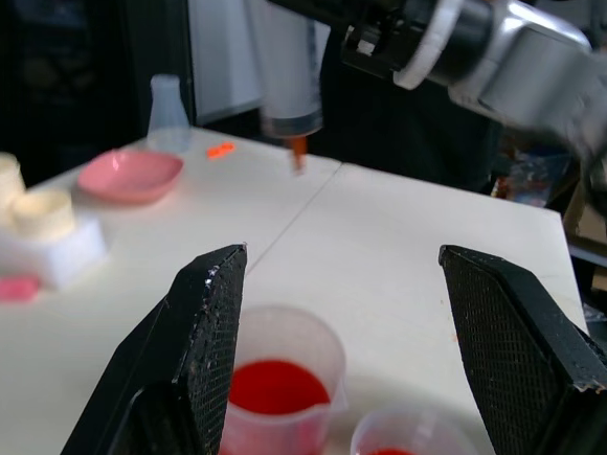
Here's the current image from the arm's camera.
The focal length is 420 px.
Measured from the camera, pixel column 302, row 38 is 22.4 centimetres away.
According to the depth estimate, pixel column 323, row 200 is 68.3 centimetres from the camera.
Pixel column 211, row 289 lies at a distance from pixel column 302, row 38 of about 18.9 centimetres.
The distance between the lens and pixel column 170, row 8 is 98.2 centimetres.
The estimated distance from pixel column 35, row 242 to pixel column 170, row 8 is 77.1 centimetres.
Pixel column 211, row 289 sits 7.3 centimetres from the camera.
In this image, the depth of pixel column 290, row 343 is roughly 32.1 centimetres.
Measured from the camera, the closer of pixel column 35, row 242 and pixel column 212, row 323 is pixel column 212, row 323.
